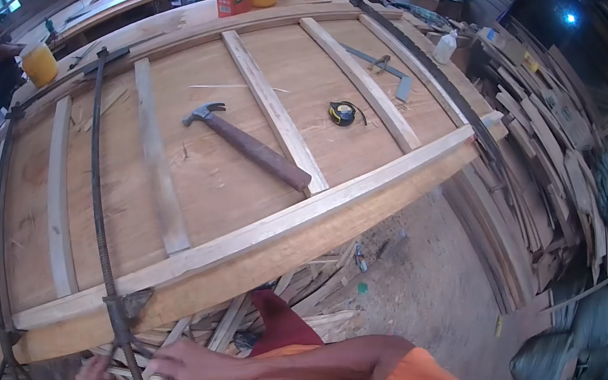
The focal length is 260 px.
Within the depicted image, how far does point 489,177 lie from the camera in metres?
1.681

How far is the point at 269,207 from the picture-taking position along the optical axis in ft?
1.726

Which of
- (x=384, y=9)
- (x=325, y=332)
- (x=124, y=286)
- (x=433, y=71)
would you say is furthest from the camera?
(x=325, y=332)

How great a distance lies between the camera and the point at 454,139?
2.195 feet

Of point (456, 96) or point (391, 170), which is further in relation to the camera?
point (456, 96)

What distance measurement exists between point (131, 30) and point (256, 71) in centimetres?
89.1

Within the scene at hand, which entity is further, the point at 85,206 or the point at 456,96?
the point at 456,96

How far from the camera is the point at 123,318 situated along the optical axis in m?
0.318

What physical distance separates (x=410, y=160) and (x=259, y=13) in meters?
0.722

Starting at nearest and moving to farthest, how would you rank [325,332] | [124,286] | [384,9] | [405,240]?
[124,286] < [384,9] < [325,332] < [405,240]

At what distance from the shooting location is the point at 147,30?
883 mm

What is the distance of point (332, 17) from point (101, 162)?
968 millimetres

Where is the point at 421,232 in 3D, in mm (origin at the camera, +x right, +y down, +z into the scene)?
(883, 305, 1788)

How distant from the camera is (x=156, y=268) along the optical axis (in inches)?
15.56

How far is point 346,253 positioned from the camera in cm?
163.1

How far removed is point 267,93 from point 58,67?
118.1cm

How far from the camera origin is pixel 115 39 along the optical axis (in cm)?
84.9

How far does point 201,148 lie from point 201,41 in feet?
1.403

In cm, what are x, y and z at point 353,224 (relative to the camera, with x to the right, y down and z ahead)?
(10.6, 7.2, 53.9)

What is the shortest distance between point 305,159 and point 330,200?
104 millimetres

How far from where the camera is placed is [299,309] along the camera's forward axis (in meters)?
1.434

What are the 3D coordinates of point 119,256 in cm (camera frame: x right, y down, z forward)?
(-37.2, 13.7, 42.0)
